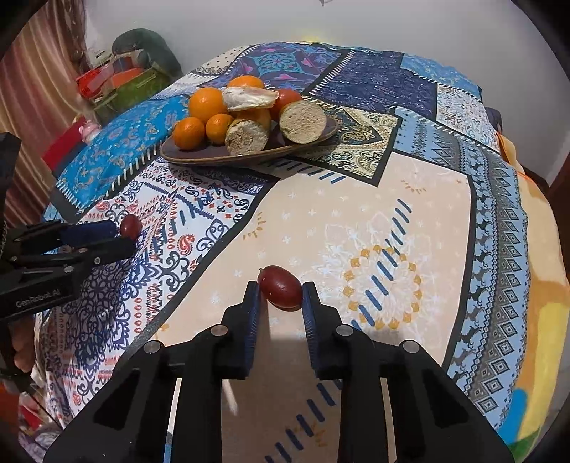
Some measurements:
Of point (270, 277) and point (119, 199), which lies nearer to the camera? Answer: Point (270, 277).
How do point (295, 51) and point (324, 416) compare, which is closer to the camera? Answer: Point (324, 416).
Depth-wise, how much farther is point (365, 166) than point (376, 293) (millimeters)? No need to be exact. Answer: 60 mm.
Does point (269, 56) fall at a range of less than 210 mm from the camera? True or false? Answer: False.
